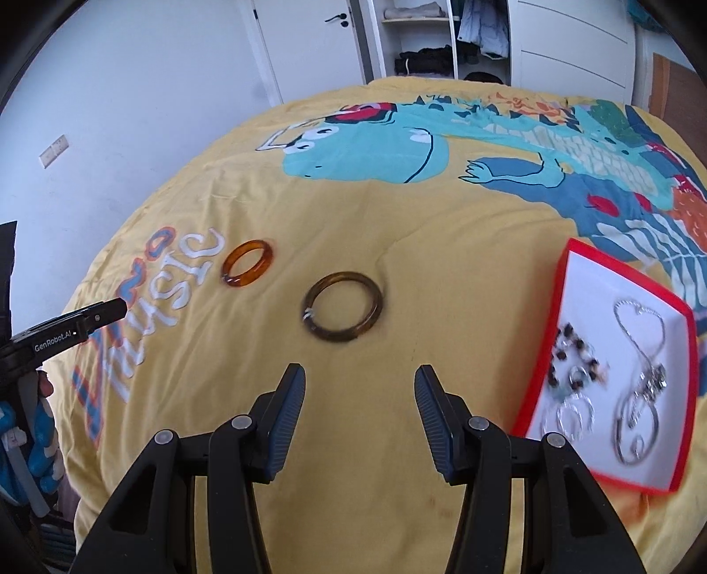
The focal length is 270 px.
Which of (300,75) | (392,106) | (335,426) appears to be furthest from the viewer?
(300,75)

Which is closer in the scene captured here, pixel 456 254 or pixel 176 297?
pixel 456 254

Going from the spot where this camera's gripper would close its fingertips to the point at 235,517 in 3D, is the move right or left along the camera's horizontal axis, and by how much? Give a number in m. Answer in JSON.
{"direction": "left", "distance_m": 0.027}

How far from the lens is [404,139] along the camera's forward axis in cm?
44.7

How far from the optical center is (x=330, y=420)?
7.79 inches

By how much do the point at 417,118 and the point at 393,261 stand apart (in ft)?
1.48

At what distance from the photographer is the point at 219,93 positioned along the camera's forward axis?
1.32 metres

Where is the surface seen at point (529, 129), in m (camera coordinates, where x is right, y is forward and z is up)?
(0.384, 0.435, 0.388)

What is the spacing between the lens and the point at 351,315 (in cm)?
25.0

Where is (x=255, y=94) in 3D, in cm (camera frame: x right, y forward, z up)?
(-85.1, 162.4, 168.3)

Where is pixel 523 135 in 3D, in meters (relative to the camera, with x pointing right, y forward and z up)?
(0.344, 0.417, 0.348)

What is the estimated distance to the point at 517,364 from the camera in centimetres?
19.2

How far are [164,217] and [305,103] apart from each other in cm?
70.8

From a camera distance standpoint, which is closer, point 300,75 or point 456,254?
point 456,254

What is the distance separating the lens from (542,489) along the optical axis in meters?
0.05

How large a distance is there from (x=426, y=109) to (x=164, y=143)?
1.52 meters

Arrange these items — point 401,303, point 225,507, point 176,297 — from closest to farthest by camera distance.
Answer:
point 225,507 < point 401,303 < point 176,297

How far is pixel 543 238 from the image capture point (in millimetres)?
253

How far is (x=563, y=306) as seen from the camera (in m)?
0.21

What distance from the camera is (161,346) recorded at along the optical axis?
0.26 meters

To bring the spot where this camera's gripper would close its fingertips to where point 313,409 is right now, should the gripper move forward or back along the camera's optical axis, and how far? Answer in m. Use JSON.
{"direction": "forward", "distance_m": 0.076}

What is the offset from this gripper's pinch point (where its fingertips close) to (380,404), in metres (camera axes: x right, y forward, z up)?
(0.015, 0.070, -0.043)

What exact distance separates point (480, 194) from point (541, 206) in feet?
0.28

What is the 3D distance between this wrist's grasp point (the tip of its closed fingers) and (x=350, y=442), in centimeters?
9.0

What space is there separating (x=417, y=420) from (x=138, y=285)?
0.44m

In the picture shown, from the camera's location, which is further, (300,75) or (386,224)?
(300,75)

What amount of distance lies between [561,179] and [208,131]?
6.492 ft
